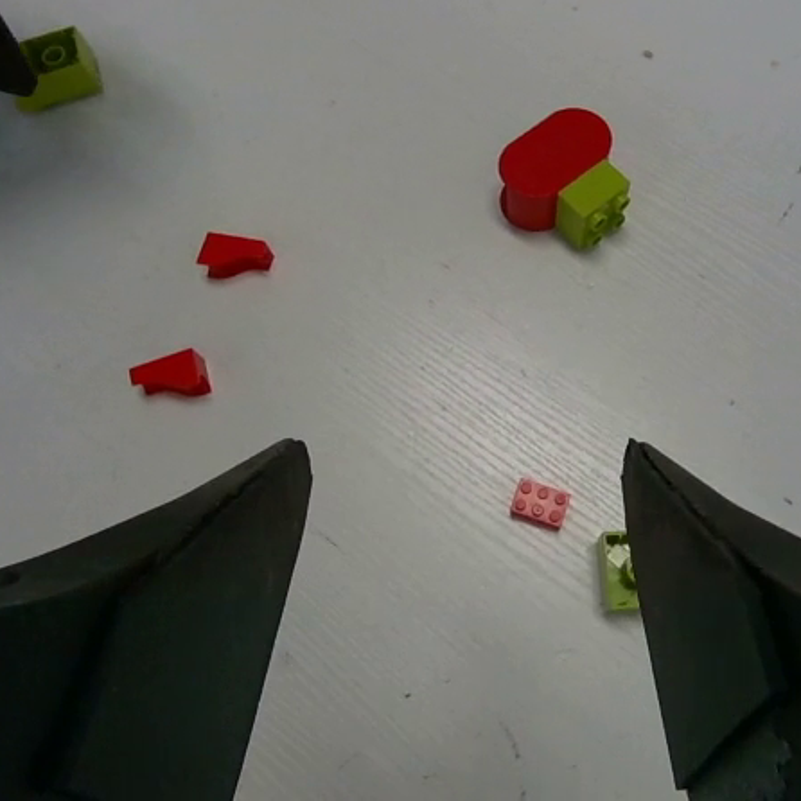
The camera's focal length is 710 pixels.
Tapping the small lime green brick at pixel 60,56 on its left edge sends it which way, away from the centre or toward the centre of the image? Answer: toward the centre
With the camera looking straight north, which compass direction, west or east, leads from the red plastic cylinder at pixel 572,140 toward the small lime green brick at pixel 60,56? Answer: west
If the red plastic cylinder at pixel 572,140 were shoved to the left across the picture, would it head toward the edge or the middle? Answer: the middle
